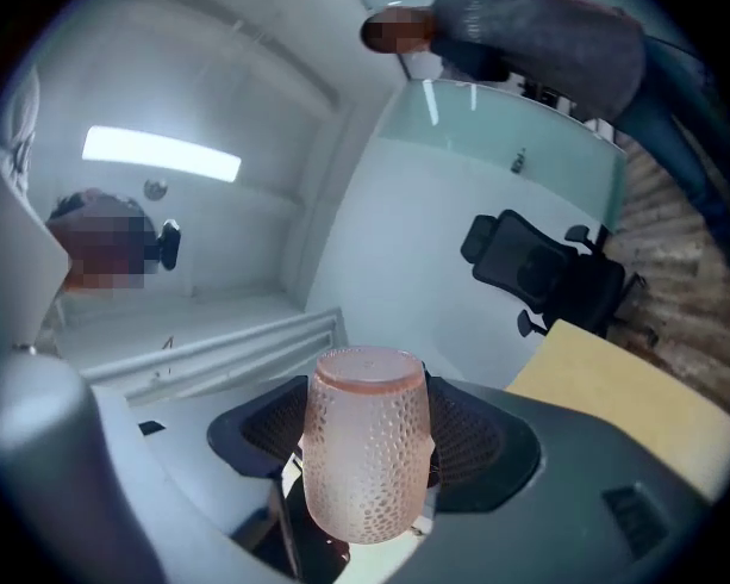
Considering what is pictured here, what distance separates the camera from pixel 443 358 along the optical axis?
1531mm

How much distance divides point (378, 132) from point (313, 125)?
1.01 metres

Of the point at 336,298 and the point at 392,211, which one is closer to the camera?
the point at 392,211

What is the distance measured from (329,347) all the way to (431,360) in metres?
1.23

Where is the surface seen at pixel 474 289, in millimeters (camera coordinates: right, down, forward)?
(903, -24, 1358)

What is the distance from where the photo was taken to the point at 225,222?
168.9 centimetres

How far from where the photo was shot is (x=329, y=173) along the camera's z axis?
1984 mm

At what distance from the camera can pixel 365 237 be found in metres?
1.79

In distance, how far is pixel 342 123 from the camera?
70.98 inches

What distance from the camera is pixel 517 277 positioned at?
96.8 cm

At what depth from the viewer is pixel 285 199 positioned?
80.03 inches

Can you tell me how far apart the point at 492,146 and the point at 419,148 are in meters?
0.65

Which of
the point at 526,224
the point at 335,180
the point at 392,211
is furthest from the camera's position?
the point at 335,180

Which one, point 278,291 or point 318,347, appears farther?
point 278,291

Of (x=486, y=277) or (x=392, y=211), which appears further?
(x=392, y=211)

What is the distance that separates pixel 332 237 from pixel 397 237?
771 mm

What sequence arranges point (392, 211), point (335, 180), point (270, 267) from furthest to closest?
point (270, 267)
point (335, 180)
point (392, 211)

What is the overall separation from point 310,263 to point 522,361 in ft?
8.21

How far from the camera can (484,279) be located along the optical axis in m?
1.13

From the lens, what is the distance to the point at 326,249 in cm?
206.5

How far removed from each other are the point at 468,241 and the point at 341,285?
4.418 ft

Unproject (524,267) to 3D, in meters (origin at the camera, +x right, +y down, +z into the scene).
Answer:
(1.015, -0.155, 0.925)

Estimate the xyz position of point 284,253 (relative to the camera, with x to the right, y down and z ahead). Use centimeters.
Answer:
(-121.2, -58.0, 254.2)
